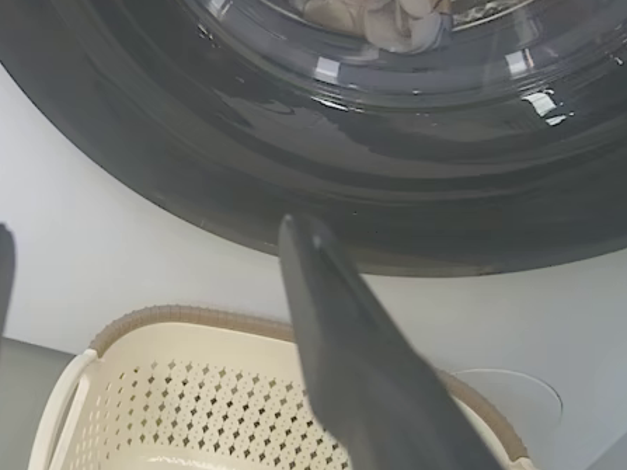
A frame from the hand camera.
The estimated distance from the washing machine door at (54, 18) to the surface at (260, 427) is 358 mm.
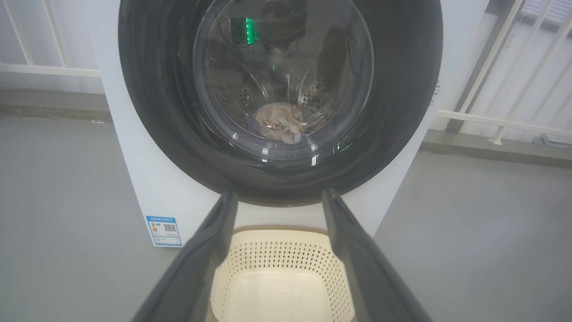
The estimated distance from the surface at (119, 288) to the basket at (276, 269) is 367 mm.
